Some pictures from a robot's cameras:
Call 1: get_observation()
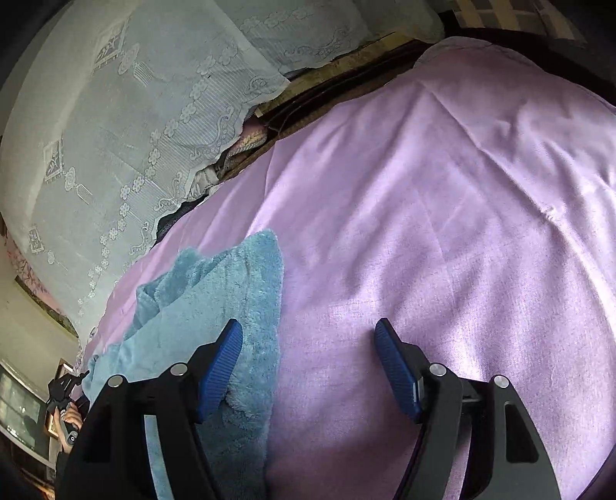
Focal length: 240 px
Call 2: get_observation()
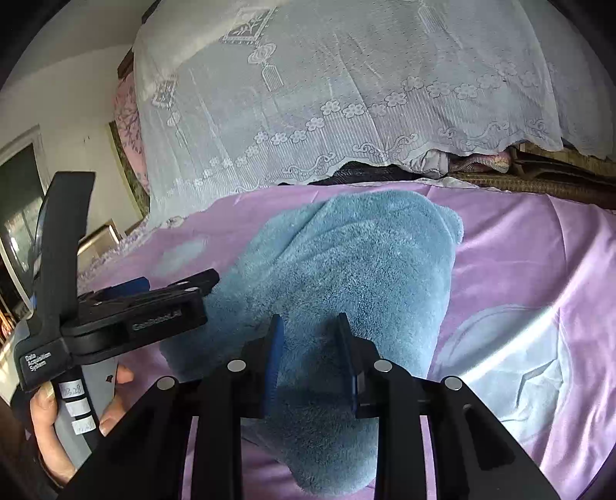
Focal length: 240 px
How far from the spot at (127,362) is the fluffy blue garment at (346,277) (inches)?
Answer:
About 12.2 in.
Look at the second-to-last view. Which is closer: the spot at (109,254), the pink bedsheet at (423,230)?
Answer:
The pink bedsheet at (423,230).
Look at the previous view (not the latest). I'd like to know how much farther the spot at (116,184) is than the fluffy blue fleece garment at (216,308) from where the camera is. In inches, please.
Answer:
About 13.5 in.
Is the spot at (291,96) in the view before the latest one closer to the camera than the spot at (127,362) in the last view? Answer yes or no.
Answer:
No.
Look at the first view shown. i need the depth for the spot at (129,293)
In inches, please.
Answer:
About 19.5 in.
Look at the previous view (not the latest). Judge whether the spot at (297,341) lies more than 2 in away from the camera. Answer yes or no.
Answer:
Yes.
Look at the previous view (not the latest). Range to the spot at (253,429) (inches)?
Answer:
About 4.0 in.
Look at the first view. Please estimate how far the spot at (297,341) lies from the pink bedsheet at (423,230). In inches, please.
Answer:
About 4.1 in.
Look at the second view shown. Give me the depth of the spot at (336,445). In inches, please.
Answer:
About 2.9 in.
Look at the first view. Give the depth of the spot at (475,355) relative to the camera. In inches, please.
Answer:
About 3.0 in.
